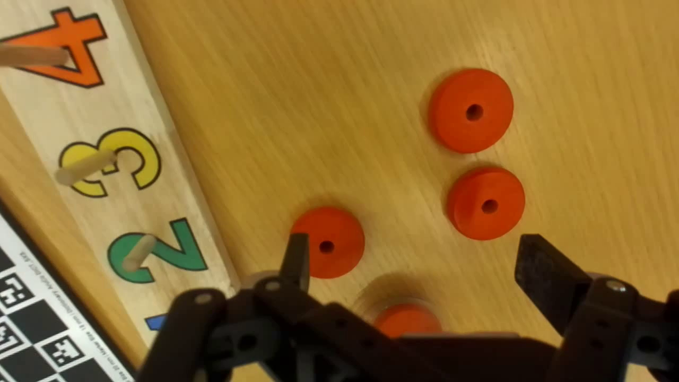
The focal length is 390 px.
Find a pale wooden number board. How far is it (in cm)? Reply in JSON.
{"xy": [123, 109], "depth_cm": 15.5}
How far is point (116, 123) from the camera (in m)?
0.16
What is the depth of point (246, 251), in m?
0.19
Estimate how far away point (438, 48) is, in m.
0.17
